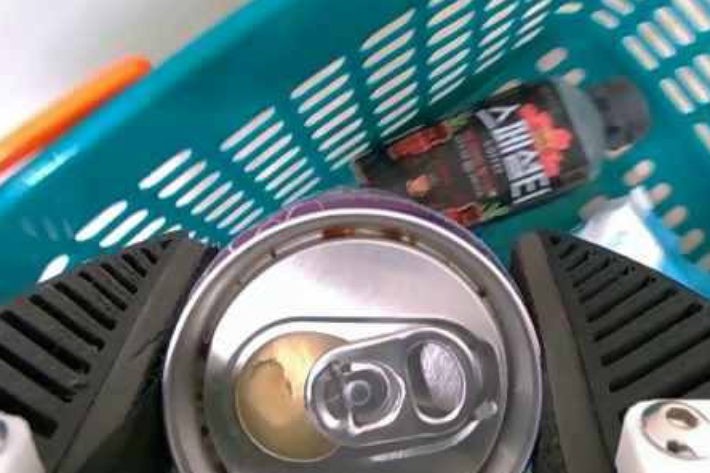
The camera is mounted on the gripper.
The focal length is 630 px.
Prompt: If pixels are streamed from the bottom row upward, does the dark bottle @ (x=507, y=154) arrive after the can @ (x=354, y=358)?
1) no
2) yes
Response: 2) yes

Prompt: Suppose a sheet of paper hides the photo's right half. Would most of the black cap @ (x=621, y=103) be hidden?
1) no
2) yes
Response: 2) yes

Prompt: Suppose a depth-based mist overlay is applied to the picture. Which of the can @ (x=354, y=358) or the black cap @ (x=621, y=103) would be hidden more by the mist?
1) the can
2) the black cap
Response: 2) the black cap

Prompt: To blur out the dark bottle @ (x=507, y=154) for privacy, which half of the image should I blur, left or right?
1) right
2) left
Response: 1) right

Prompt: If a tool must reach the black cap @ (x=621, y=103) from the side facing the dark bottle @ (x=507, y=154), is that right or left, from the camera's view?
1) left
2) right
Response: 1) left

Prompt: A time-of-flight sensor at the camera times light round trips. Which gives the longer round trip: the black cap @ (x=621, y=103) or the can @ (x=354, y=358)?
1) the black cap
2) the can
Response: 1) the black cap

